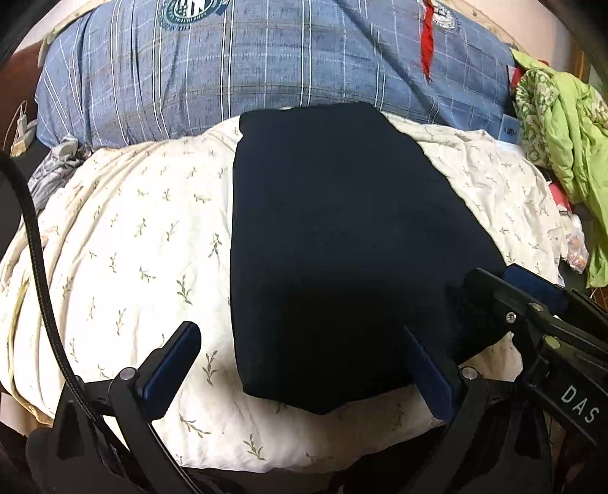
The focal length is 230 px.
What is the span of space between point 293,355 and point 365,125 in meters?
0.23

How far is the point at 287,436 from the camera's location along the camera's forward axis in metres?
0.14

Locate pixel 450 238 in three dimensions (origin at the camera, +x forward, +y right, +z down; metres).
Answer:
(0.151, 0.116, -0.013)

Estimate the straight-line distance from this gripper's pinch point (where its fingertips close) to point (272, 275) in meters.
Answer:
0.03

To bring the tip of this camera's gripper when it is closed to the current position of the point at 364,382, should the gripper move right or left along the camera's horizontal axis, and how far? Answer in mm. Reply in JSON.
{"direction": "right", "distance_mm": 36}

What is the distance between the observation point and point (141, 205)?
0.789ft

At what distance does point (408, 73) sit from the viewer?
13.96 inches

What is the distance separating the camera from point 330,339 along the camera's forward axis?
121 millimetres

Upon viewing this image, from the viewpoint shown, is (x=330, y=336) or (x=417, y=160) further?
(x=417, y=160)

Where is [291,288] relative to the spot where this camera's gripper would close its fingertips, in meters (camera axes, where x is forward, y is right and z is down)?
(0.005, -0.004, -0.015)

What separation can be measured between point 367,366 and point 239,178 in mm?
175

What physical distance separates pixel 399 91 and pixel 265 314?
1.701 ft

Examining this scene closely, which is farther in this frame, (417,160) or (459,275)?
(417,160)

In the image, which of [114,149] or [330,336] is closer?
[330,336]

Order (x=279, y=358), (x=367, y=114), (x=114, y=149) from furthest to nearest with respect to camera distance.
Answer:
1. (x=114, y=149)
2. (x=367, y=114)
3. (x=279, y=358)

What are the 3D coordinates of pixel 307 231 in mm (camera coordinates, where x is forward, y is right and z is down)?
(154, 6, -16)

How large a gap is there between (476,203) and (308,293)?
0.31 m

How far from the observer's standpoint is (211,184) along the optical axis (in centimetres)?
26.2

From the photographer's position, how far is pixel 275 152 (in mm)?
203

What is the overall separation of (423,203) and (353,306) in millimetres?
105

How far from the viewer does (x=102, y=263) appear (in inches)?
7.41

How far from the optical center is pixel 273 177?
0.602 feet

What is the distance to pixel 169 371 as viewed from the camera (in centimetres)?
7.4

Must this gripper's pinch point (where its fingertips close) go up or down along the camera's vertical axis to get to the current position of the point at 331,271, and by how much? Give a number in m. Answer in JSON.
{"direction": "up", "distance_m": 0.025}

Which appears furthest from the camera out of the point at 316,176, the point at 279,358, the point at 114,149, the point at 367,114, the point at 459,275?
the point at 114,149

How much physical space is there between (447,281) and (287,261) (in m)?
0.11

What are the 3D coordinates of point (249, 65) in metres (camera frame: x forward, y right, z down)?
(0.335, -0.094, -0.365)
